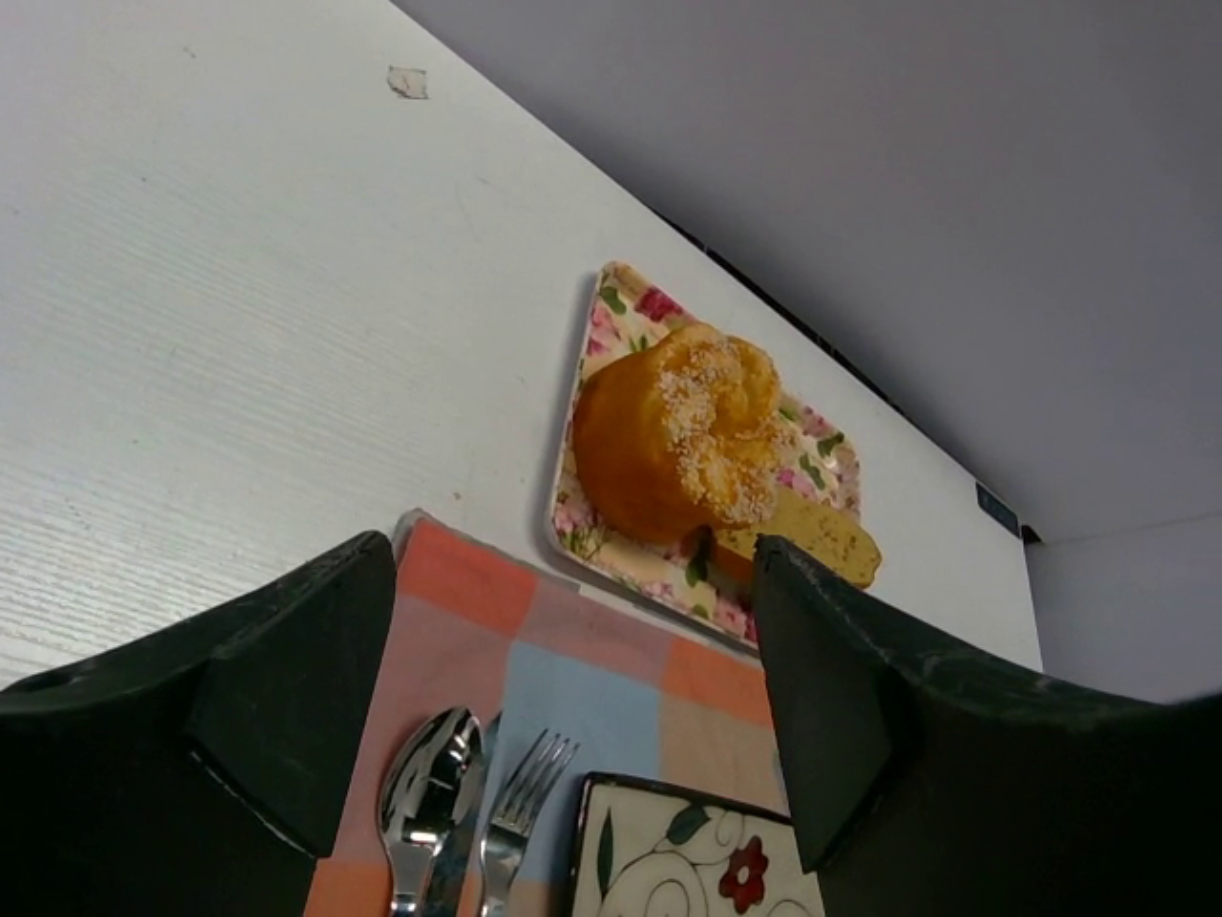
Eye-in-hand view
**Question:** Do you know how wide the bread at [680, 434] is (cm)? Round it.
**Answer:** about 12 cm

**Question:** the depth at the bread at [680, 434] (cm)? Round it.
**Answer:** about 38 cm

